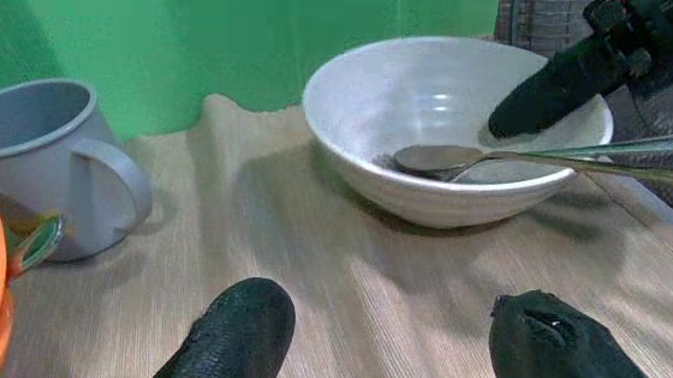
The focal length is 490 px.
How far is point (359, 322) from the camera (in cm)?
23.7
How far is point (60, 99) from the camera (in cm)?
27.8
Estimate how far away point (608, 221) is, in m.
0.274
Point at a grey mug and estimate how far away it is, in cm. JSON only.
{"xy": [37, 144], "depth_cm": 22.3}
